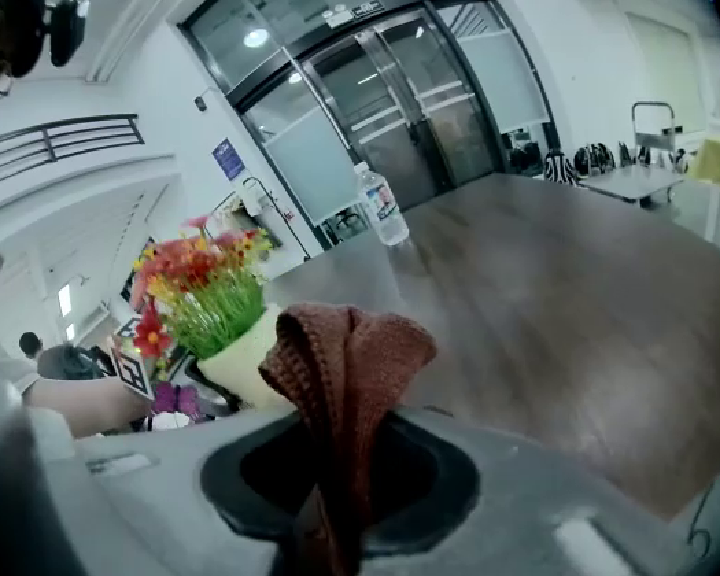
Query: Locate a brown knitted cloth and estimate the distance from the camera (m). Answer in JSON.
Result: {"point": [343, 383], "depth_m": 0.08}
